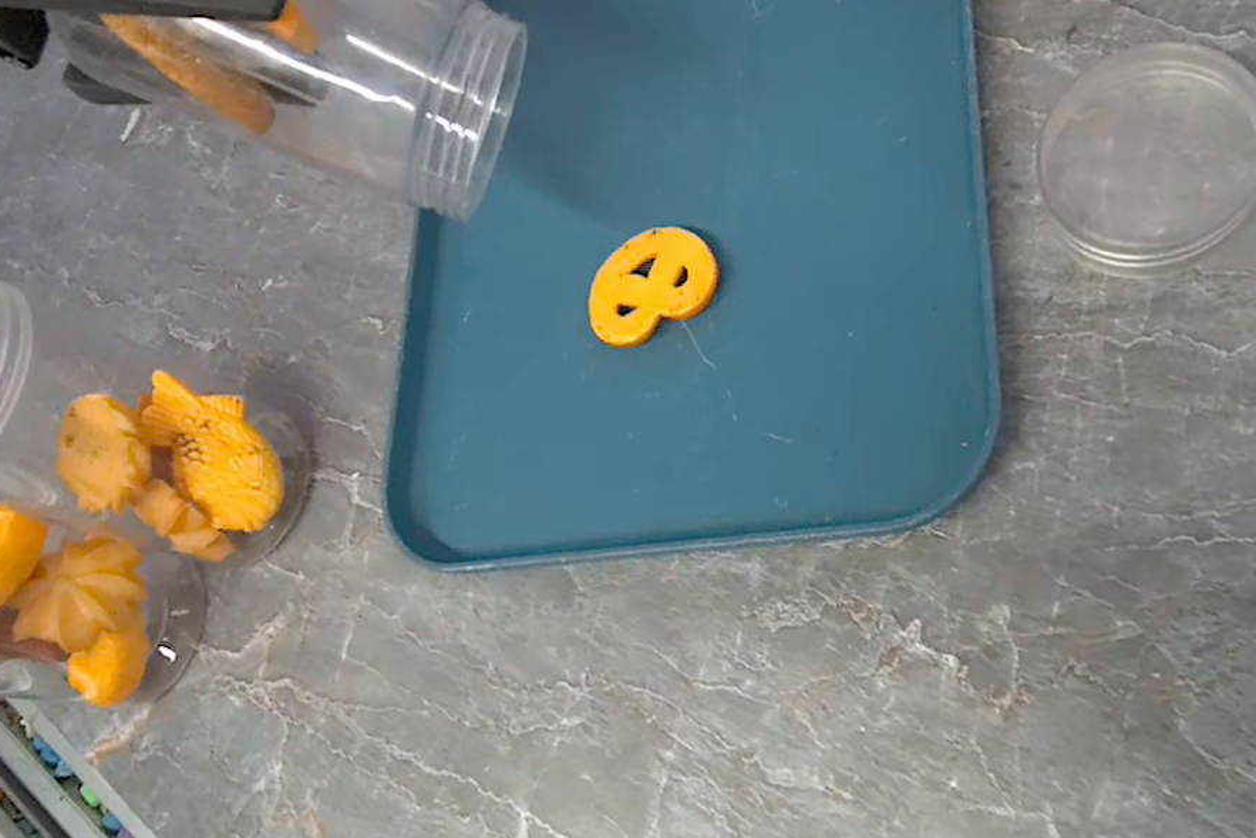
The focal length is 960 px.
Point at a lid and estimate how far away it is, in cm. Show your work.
Pixel: (1154, 141)
Edges: (1130, 51), (1183, 261)
Size in pixels = √((1183 - 1130)² + (261 - 51)²) = 217 px
Physical size ≈ 6.7 cm
Depth = focal length · physical size / size in pixels = 960 · 6.7 / 217 = 29.6 cm
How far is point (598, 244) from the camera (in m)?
0.360
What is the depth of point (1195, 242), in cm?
28.0
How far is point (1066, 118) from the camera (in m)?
0.305
